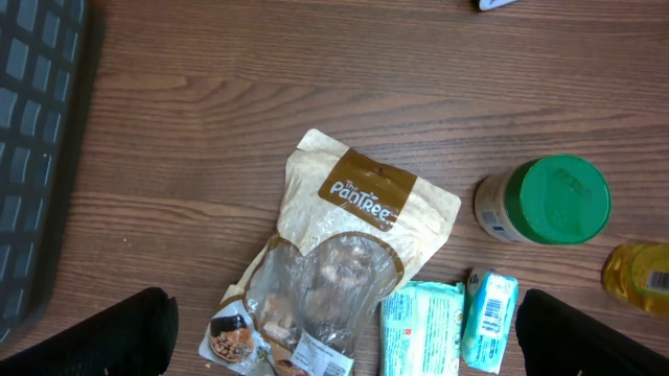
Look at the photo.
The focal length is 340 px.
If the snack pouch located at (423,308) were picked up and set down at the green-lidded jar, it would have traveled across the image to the right.
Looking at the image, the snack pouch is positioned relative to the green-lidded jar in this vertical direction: down.
